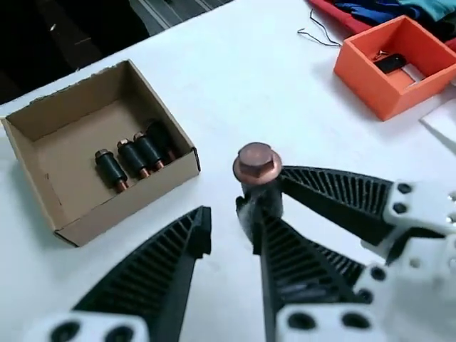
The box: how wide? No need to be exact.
16 cm
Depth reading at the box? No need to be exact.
40 cm
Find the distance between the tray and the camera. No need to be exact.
39 cm
